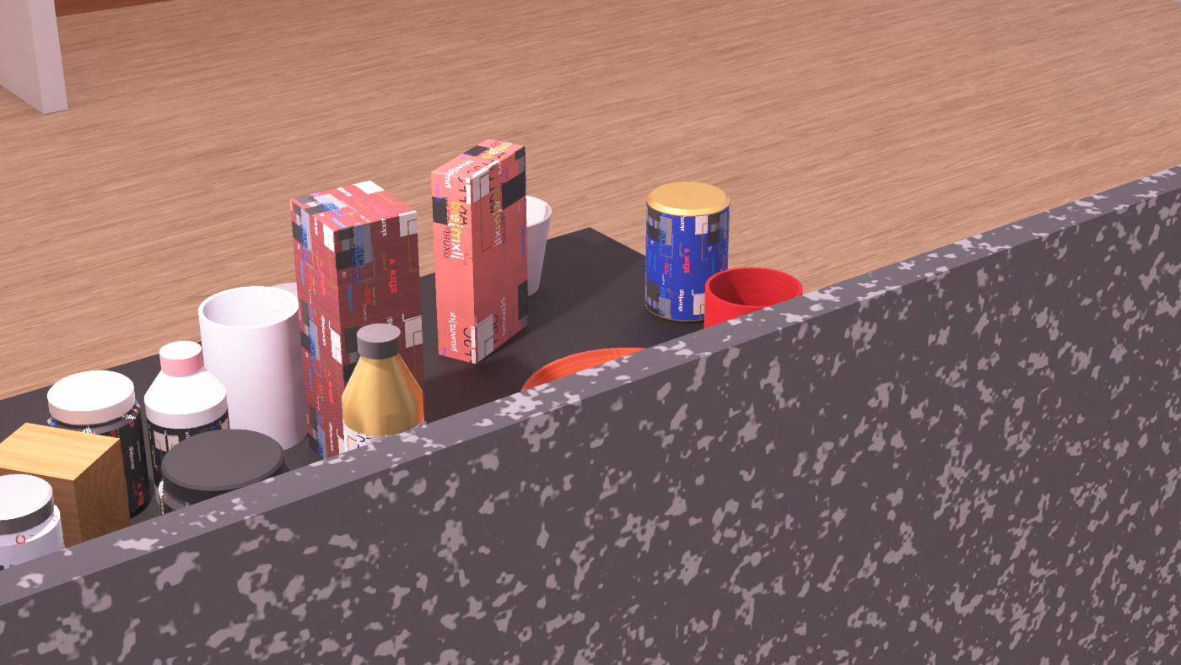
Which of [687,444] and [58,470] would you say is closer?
[687,444]

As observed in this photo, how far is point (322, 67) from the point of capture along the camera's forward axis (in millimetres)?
4501

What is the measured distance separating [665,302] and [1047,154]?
2.491 metres

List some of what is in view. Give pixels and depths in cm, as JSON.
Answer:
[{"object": "mug", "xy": [257, 359], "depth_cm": 143.3}, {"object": "can", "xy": [684, 247], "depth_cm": 164.3}]

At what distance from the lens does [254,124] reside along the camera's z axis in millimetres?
4143

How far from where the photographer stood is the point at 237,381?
56.69 inches

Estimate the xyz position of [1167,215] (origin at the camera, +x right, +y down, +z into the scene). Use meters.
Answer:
(0.290, -0.059, 0.941)

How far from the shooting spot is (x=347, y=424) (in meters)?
1.307

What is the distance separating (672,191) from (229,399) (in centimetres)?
45.1

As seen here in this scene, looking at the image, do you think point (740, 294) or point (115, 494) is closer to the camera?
point (115, 494)

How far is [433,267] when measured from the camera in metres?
3.444

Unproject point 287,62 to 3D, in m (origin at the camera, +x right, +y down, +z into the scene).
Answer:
(-0.735, -0.655, 4.542)

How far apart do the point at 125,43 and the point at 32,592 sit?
4254mm

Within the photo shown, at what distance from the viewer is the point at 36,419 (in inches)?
59.87

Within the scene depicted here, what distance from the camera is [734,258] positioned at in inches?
136.98

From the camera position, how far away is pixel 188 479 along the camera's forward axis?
1247mm

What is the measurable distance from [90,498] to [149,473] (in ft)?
0.468

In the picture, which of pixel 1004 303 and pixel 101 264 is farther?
pixel 101 264
